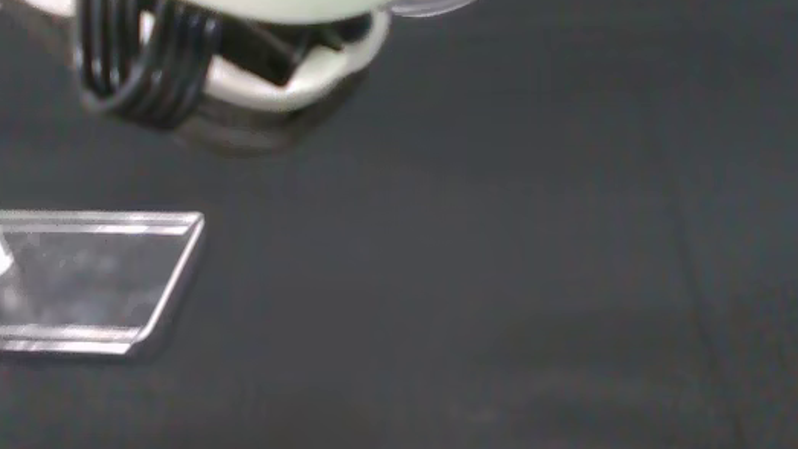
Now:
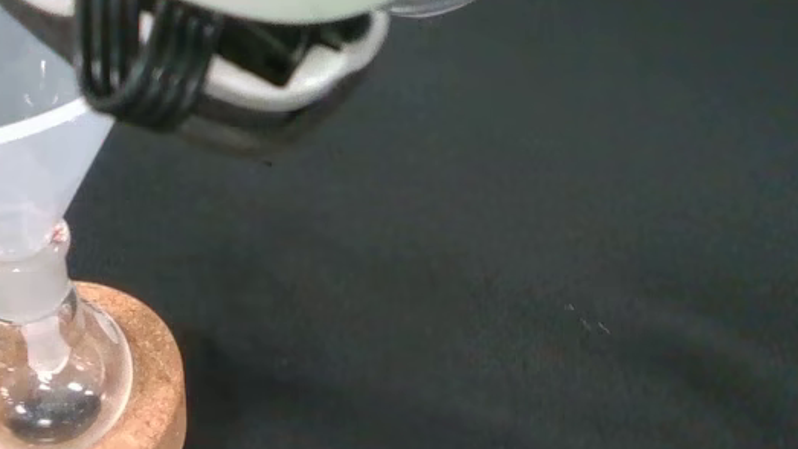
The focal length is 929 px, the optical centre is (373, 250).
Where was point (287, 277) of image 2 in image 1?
out of view
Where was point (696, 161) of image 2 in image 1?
[521, 242]
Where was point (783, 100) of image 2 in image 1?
[575, 163]
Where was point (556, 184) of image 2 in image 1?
[410, 307]
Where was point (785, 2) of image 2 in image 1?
[549, 84]
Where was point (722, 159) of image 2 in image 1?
[542, 232]
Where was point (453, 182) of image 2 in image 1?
[321, 341]
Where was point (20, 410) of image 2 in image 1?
out of view
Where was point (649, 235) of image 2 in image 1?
[503, 320]
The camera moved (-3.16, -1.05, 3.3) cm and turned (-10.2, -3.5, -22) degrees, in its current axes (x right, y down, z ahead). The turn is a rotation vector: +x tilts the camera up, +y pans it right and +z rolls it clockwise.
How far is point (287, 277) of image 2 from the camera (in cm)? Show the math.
Same point in image 1: out of view, so can't triangulate
Depth by eye ≈ 35.0 cm
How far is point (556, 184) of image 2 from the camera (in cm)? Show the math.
Same point in image 1: (410, 307)
Lens distortion: small
Without the rotation = (410, 307) rotated by (10.2, 3.5, 22) degrees = (473, 166)
Shift in x = 473 - 556 = -83 px
Pixels from centre = 473 - 373 = 100 px
Depth = (focal length · move right - pixels from centre · move ahead) / shift = (929 · (-3.16) - 100 · 3.3) / (-83) = (-2935.64 - 330) / (-83) = -3265.64 / (-83) = 39.3 cm
